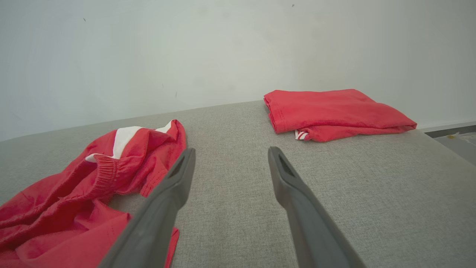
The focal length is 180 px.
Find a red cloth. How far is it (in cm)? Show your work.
Location: (334, 114)
Edge pixels: (269, 116), (402, 114)
Size in pixels = √((402 - 269)² + (116 - 114)²) = 133 px
Actual size ≈ 22.3 cm
Distance = focal length · actual size / size in pixels = 180 · 22.3 / 133 = 30.2 cm
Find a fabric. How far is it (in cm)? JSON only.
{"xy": [391, 182], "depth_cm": 21.1}
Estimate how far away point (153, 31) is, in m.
0.505
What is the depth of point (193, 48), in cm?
53.6
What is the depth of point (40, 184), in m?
0.226
